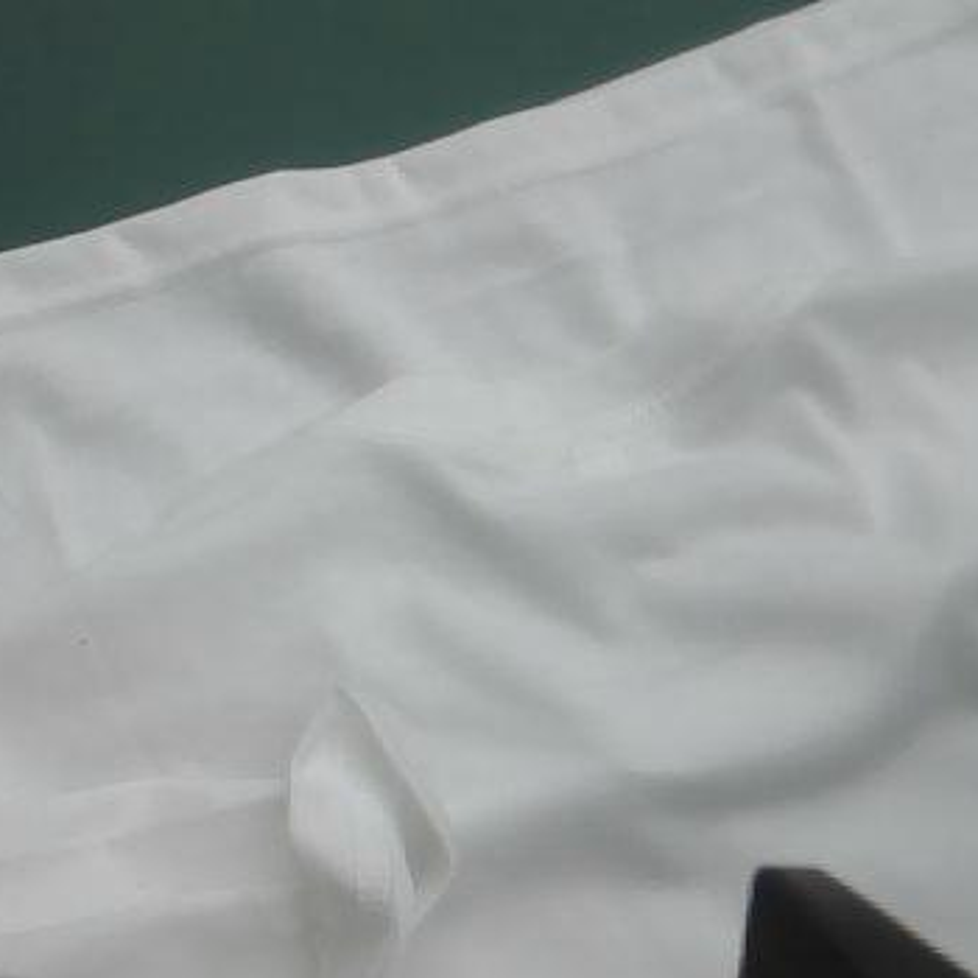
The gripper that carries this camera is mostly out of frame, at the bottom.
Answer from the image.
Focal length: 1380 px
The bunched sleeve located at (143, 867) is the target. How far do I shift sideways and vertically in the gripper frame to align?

left: 4.3 cm, down: 10.3 cm

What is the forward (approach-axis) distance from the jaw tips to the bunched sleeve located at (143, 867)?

18.3 cm

